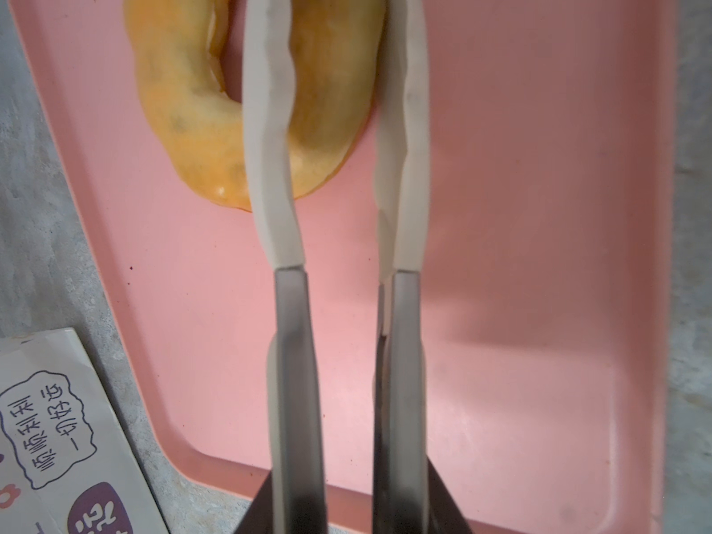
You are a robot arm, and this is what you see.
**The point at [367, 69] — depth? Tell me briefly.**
Somewhere near 9.3cm.

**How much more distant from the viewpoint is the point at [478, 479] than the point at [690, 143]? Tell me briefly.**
That's about 3.8cm.

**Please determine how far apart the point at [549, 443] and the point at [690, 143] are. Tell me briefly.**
Around 9.6cm, point to point.

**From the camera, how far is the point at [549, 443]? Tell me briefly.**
The depth is 10.8cm.

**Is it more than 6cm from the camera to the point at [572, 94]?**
Yes

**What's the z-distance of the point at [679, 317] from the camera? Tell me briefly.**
It's roughly 9.0cm from the lens.

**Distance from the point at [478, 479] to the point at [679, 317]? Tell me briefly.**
They're about 8.9cm apart.

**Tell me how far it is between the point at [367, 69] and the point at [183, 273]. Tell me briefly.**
Around 14.3cm.

